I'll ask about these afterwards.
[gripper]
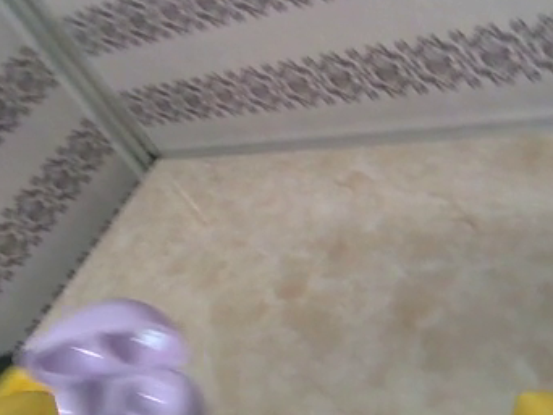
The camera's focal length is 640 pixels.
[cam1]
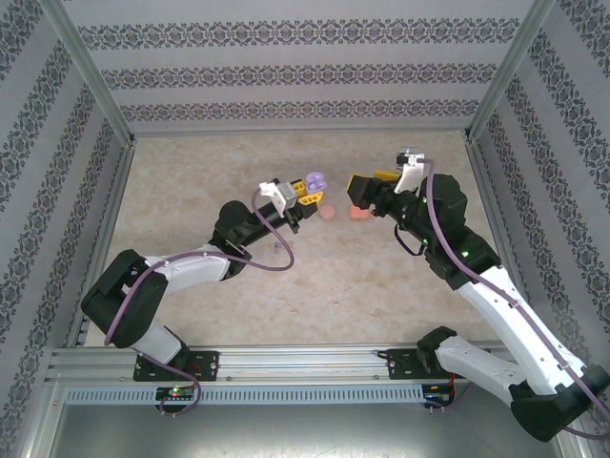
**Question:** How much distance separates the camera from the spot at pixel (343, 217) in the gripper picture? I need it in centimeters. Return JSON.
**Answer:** {"result_cm": 66.9}

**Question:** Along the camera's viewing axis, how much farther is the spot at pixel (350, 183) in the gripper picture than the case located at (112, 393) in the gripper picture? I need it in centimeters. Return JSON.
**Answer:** {"result_cm": 52.5}

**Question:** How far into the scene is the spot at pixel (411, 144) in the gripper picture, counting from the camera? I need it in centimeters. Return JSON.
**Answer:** {"result_cm": 69.9}

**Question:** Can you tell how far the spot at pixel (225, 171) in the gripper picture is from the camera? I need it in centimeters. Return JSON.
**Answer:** {"result_cm": 84.3}

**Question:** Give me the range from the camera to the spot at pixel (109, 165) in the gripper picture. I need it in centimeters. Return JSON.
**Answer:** {"result_cm": 97.3}

